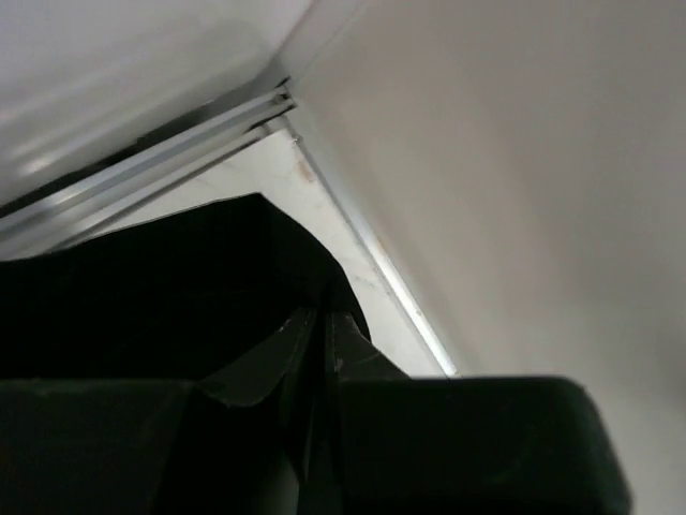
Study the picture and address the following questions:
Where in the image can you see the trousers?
(161, 279)

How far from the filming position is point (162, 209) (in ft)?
1.339

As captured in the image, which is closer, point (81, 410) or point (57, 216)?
point (81, 410)

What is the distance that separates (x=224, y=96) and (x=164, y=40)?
0.567 feet

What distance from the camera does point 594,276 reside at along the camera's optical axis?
1.043ft

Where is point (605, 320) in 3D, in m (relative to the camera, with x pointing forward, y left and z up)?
(0.334, -0.208, -0.045)

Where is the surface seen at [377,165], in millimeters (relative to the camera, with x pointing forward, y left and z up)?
(421, -32, 98)

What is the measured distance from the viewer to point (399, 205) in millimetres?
434

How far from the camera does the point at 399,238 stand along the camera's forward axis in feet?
1.544

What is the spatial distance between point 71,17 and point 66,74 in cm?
5.3

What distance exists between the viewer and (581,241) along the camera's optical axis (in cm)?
30.8

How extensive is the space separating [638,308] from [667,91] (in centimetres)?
15.8

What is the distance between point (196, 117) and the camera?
0.447 metres

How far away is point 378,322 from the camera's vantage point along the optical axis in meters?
0.516

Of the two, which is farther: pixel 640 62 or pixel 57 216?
pixel 57 216

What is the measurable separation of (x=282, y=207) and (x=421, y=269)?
0.565 ft

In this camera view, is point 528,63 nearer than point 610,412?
Yes

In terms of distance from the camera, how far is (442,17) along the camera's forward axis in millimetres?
285
